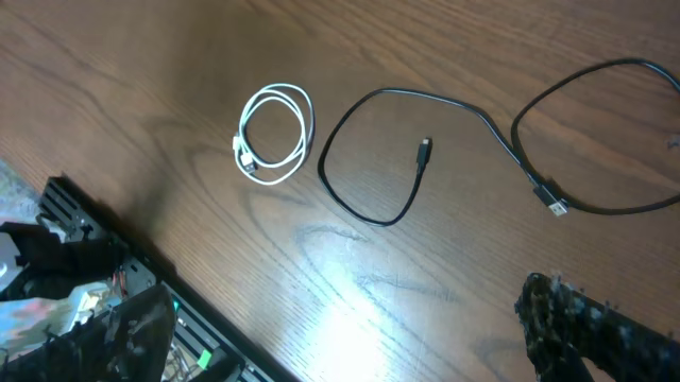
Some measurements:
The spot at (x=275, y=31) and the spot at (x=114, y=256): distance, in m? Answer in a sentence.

As the crow flies, the spot at (x=275, y=31) to the spot at (x=114, y=256) is 0.391 metres.

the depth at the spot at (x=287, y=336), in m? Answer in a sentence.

The distance from the camera to the spot at (x=287, y=336) is 0.432 metres.

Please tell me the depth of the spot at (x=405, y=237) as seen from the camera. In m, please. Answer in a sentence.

The distance from the camera to the spot at (x=405, y=237) is 0.380 metres.

